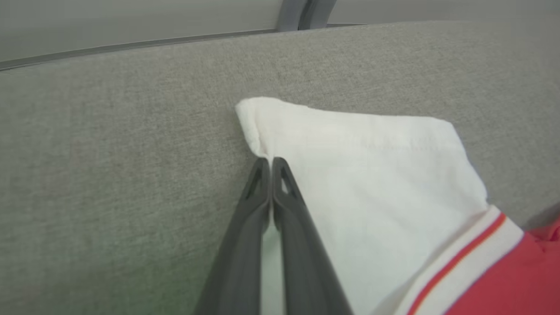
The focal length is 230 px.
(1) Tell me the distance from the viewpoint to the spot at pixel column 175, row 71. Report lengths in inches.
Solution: 5 inches
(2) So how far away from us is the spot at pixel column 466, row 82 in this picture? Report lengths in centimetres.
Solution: 16 centimetres
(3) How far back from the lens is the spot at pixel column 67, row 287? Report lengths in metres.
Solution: 0.09 metres
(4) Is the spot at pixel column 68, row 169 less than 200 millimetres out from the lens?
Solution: yes
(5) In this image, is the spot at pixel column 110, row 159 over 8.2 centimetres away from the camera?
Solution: yes
